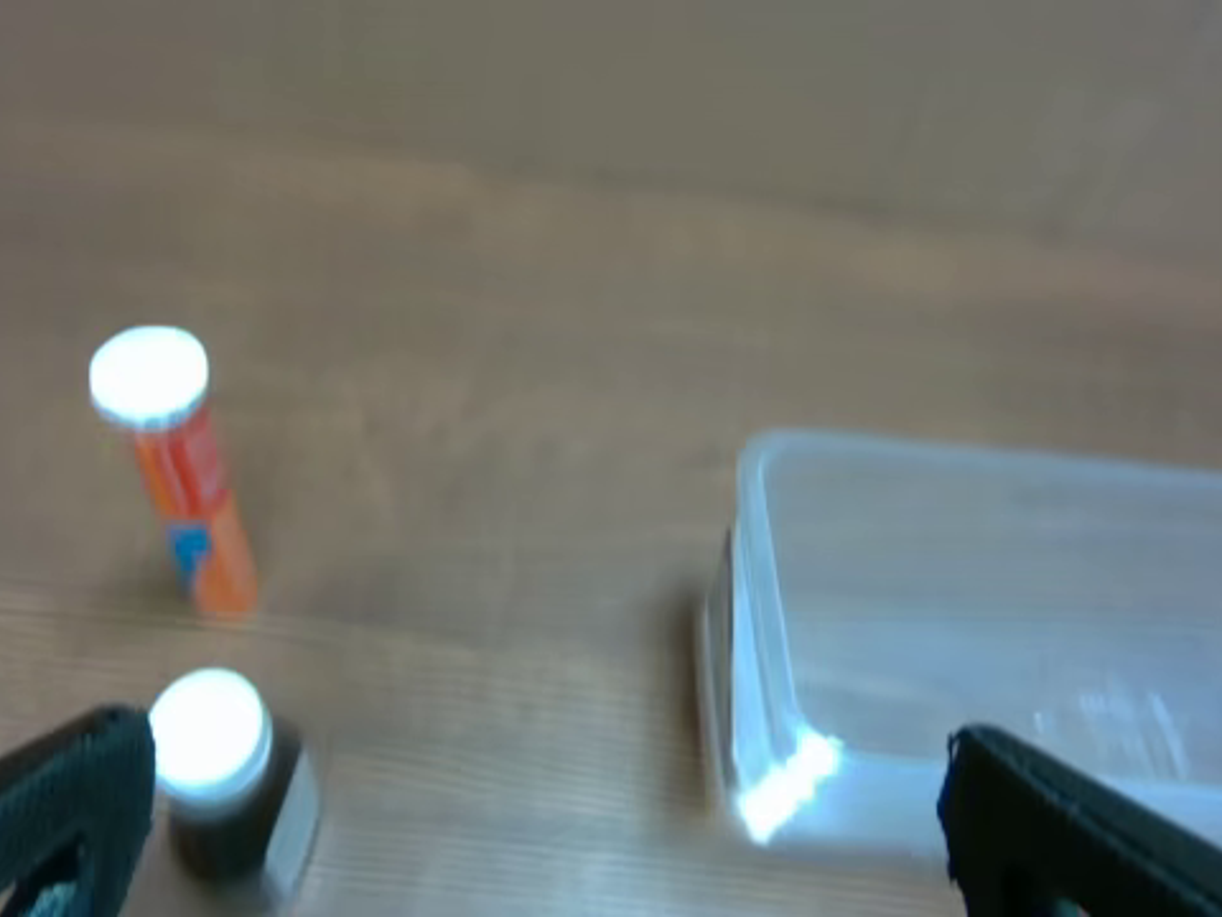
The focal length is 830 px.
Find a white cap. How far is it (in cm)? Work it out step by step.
Position in the image: (148, 365)
Edge pixels: (90, 378), (207, 378)
Apparent span = 207 − 90 = 117 px
True span ≈ 3.4 cm
Distance from the camera = focal length × true span / apparent span = 830 × 3.4 / 117 = 24.1 cm
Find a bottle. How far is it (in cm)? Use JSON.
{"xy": [232, 762], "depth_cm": 20.9}
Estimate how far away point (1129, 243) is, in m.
0.62
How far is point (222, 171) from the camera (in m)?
0.56
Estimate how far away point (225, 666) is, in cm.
33.8
